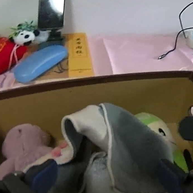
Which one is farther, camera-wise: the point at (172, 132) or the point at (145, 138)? the point at (172, 132)
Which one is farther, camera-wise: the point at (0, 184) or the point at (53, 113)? the point at (53, 113)
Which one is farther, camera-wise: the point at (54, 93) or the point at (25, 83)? the point at (25, 83)
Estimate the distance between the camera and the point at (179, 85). 29.1 centimeters
